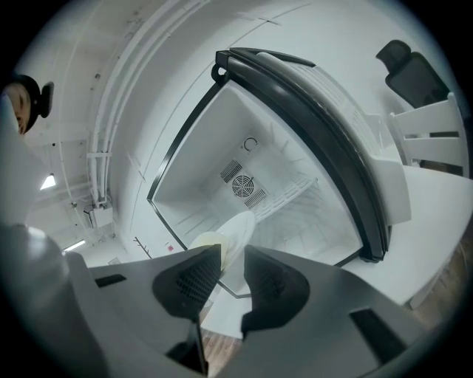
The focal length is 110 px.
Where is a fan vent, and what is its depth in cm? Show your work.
Pixel: (242, 185)
Edge pixels: (232, 186), (253, 186)
Span in the image = 253 - 232 = 21 px
Physical span ≈ 7.8 cm
Depth = focal length * physical span / span in the image = 110 * 7.8 / 21 = 40.9 cm
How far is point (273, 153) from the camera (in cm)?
34.3
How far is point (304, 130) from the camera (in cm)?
12.3
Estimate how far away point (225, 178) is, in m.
0.426
